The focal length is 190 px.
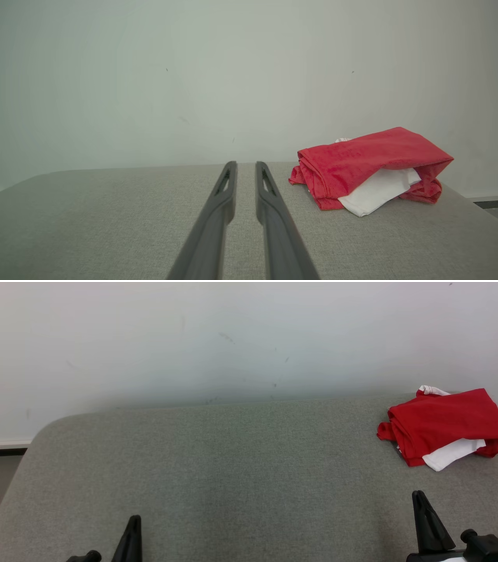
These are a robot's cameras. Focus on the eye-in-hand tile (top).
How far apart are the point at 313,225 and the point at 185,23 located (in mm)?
605

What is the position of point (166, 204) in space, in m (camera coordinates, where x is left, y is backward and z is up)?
(0.143, -0.335, -0.114)

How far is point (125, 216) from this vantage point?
31.0 centimetres

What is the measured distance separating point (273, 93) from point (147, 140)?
46.9 cm

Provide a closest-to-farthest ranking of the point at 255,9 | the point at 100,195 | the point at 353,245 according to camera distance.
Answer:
the point at 353,245 < the point at 100,195 < the point at 255,9

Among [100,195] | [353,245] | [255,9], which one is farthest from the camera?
[255,9]

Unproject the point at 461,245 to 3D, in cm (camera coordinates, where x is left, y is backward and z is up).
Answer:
(-26.9, -22.6, -13.4)

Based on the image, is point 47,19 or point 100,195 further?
point 47,19

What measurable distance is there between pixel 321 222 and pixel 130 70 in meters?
0.674

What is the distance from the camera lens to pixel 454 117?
58.6 cm

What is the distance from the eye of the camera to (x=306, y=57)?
565mm

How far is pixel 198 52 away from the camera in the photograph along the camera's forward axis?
576 mm

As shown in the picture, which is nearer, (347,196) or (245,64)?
(347,196)

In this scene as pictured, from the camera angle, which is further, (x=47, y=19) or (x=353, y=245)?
(x=47, y=19)

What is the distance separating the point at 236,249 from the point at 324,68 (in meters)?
0.541

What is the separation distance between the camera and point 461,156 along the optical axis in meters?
0.634

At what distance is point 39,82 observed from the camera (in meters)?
0.641

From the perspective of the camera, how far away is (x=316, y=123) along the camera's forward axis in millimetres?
632

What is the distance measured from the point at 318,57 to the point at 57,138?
3.251ft

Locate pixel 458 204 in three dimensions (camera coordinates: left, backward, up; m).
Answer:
(-0.343, -0.298, -0.107)

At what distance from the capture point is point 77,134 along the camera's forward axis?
2.302 ft

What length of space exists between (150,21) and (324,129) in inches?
24.91

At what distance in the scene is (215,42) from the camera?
565mm
